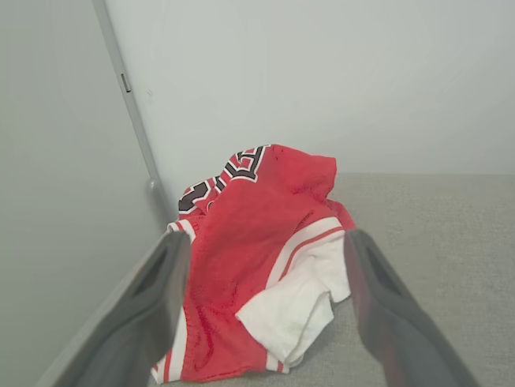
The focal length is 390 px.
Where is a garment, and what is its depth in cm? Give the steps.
Position in the image: (261, 220)
Edges: (246, 371), (272, 145)
Size in pixels = √((272 - 246)² + (371 - 145)²) = 227 px
Real size ≈ 18.3 cm
Distance = focal length × real size / size in pixels = 390 × 18.3 / 227 = 31.4 cm
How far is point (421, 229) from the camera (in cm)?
37.4
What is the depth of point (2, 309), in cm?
54.8
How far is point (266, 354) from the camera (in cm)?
25.2
